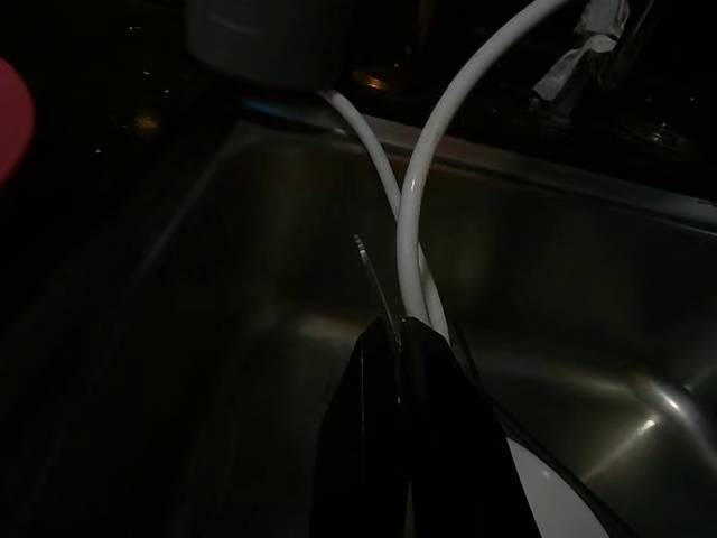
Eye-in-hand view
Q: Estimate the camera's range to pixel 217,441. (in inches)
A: 12.5 in.
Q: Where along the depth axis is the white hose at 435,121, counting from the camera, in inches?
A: 9.3 in.
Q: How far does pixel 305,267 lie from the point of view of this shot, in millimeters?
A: 375 mm.
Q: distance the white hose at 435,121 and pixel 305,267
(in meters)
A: 0.180 m.
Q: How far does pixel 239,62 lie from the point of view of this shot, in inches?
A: 11.6 in.
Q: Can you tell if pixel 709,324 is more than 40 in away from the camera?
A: No.
